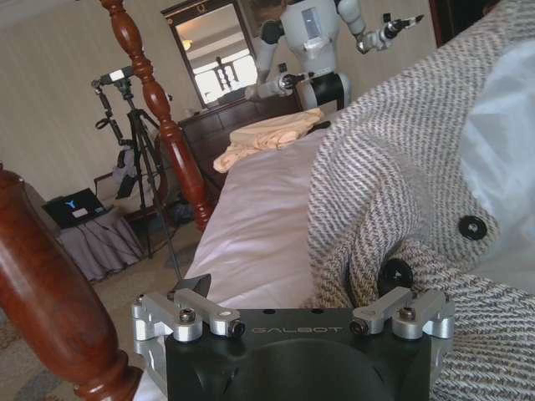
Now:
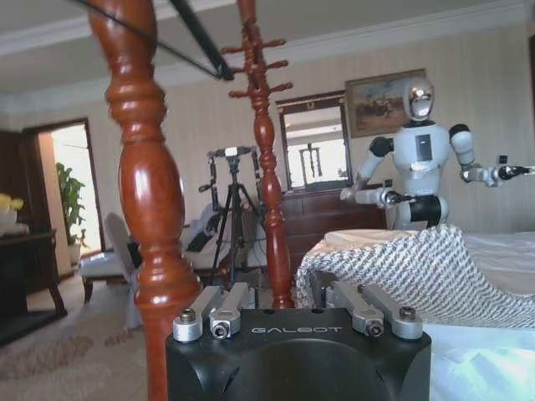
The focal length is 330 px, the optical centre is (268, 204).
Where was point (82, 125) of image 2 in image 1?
out of view
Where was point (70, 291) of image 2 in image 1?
hidden
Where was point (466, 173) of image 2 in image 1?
[361, 44]
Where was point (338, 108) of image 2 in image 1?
[231, 5]
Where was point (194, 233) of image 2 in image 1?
[120, 179]
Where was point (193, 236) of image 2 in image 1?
[119, 182]
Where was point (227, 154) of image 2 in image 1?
[114, 79]
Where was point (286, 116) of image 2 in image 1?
[178, 28]
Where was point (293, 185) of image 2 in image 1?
[207, 102]
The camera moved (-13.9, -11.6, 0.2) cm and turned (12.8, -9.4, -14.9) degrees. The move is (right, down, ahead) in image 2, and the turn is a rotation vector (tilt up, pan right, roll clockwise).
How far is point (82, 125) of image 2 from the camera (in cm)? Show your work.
Same point in image 1: out of view, so can't triangulate
Depth by eye ≈ 407.5 cm
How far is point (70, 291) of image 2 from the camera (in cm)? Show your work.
Same point in image 1: hidden, so can't triangulate
Depth by eye ≈ 379.6 cm
